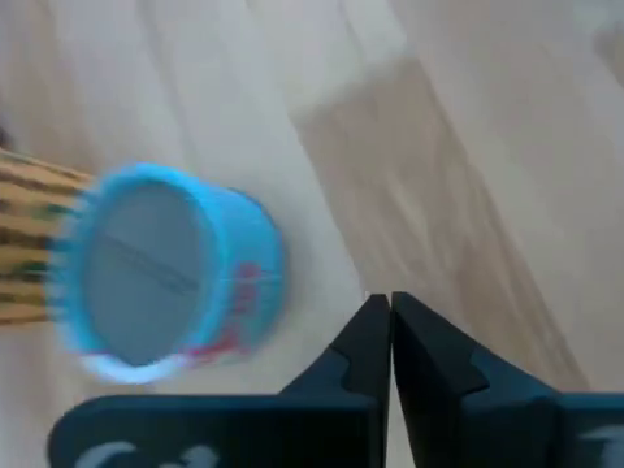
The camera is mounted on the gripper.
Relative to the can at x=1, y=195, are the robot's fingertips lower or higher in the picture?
Lower.
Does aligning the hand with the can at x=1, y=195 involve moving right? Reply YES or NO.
NO.
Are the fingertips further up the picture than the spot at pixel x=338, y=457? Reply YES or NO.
YES.
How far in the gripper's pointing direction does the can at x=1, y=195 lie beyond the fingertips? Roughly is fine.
2 centimetres.
